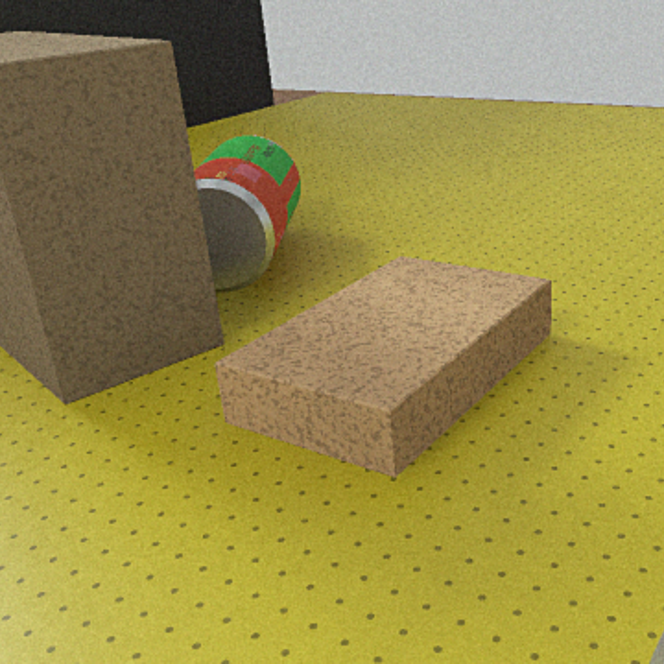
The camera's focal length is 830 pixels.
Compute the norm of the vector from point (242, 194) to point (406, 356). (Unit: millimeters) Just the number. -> 177
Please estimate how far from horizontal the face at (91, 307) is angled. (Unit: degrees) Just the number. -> 90
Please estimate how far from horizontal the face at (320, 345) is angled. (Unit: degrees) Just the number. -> 0
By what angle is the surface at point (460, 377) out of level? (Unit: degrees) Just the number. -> 90
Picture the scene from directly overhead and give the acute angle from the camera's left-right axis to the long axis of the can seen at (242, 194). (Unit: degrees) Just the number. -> 85
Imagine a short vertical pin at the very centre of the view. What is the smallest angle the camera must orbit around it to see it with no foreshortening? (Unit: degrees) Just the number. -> 24
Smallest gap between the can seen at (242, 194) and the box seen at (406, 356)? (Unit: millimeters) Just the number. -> 78
